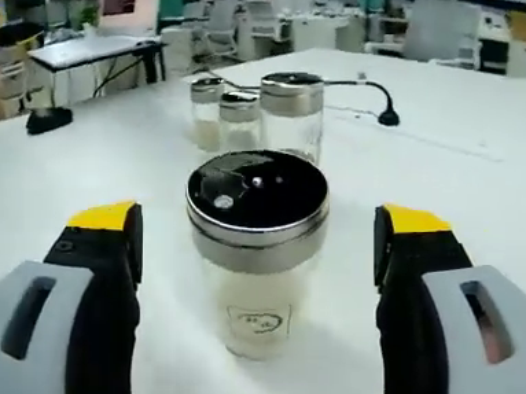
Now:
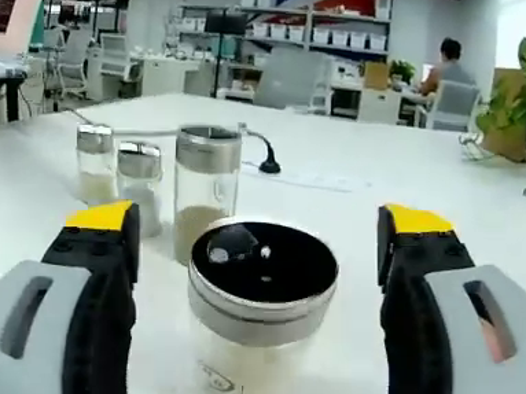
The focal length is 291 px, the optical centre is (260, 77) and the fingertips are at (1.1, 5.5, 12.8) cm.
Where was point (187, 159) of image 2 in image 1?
[269, 103]
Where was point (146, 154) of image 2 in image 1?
[243, 101]
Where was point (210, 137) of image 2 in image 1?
[290, 83]
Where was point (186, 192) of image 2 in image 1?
[275, 135]
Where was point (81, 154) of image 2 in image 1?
[194, 104]
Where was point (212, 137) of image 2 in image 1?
[291, 83]
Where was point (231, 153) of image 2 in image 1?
[310, 96]
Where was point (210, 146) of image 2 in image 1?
[290, 90]
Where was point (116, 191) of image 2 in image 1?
[222, 136]
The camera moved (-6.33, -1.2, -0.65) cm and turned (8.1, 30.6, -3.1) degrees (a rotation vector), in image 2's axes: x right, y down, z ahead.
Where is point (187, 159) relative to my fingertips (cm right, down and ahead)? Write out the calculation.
Match in image 1: (269, 103)
Lens distortion: small
Corrected for the turn = (269, 103) rotated by (-8.1, -30.6, 3.1) degrees = (94, 149)
Shift in x = 94 - 187 = -93 px
Pixels from centre = 94 - 260 = -166 px
Depth = (focal length · move right - pixels from centre · move ahead) / shift = (291 · (-6.33) - (-166) · (-0.65)) / (-93) = (-1842.03 - 107.9) / (-93) = -1949.93 / (-93) = 21.0 cm
Right of the camera ≈ -5.6 cm
Down from the camera ≈ 6.2 cm
Offset = (right, down, depth) - fingertips = (-5.6, 6.2, 21.0) - (1.1, 5.5, 12.8) = (-6.7, 0.7, 8.2) cm
Would the fingertips close on that exact spot? no
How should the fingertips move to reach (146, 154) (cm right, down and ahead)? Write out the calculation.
Match in image 1: (243, 101)
Lens distortion: too large to triangulate
Depth ≈ 25.4 cm
Right of the camera ≈ -10.8 cm
Down from the camera ≈ 7.3 cm
Offset = (right, down, depth) - fingertips = (-10.8, 7.3, 25.4) - (1.1, 5.5, 12.8) = (-11.9, 1.8, 12.6) cm
Would the fingertips close on that exact spot? no
